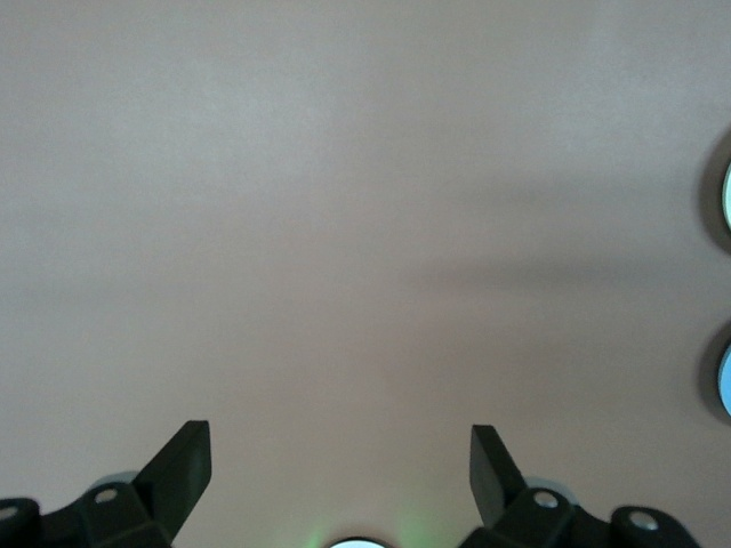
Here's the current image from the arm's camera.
Query: What distance separates the surface at [576, 98] from the surface at [585, 131]? Tell me briefly.
Result: 4.0 centimetres
Query: Give the depth of the surface at [458, 193] relative to the camera. Tell me briefly.
Result: 55.2 centimetres from the camera.
Query: Identify the one closer to the camera: the surface at [380, 521] or the surface at [585, 131]. Answer in a sentence.
Result: It looks like the surface at [585, 131] is nearer.
Query: What's the depth to the surface at [576, 98]? Tell me briefly.
Result: 52.3 centimetres.
Query: what is distance between the surface at [380, 521] and the surface at [106, 164]
Answer in a sentence.
Result: I'd say 62.7 centimetres.
